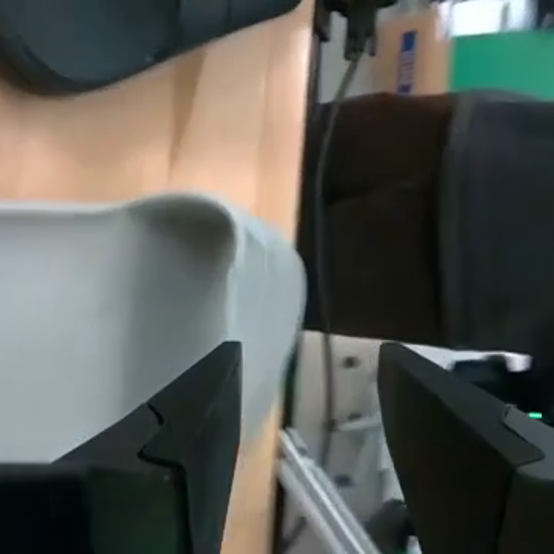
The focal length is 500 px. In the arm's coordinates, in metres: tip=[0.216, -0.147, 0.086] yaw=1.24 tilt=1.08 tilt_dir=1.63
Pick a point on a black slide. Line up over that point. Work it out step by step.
Black slide: at (60, 46)
Going straight down, the gripper lands at: (44, 342)
Offset right in the picture ≈ 0.000 m
Offset up in the picture ≈ 0.092 m
Picture right, in the arm's axes = (cos(yaw), sin(yaw)) = (cos(1.24), sin(1.24)) = (0.325, 0.946)
Picture up, in the arm's axes = (-sin(yaw), cos(yaw)) = (-0.946, 0.325)
Move = offset right * picture right + offset up * picture up = 0.000 * (0.325, 0.946) + 0.092 * (-0.946, 0.325) = (-0.087, 0.030) m
Target = tip + move = (0.216, -0.147) + (-0.087, 0.030) = (0.129, -0.117) m
Length of the move = sqrt((-0.087)^2 + 0.030^2) = 0.092 m
Lined up before moving (within 0.02 m)? 0.092 >= 0.02, so no
